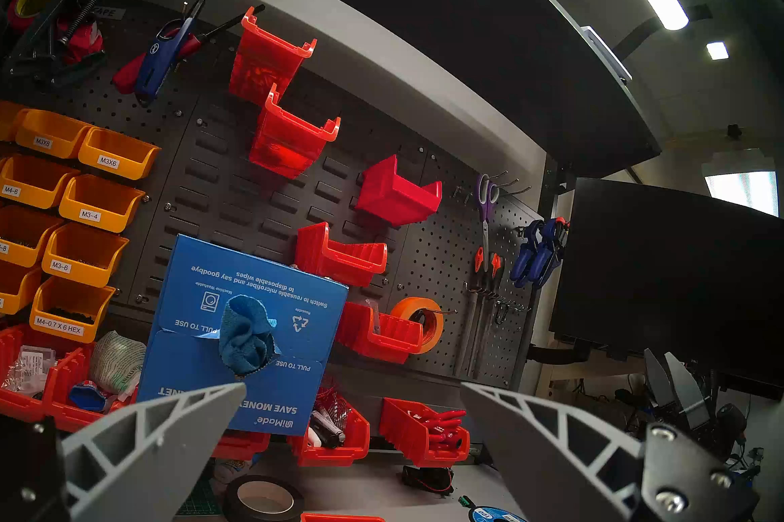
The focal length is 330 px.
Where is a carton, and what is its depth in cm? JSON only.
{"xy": [257, 272], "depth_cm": 32.4}
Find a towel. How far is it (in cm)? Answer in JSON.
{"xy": [245, 338], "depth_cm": 30.3}
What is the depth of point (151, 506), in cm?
6.6
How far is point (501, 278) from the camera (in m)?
0.835
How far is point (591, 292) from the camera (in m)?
0.639
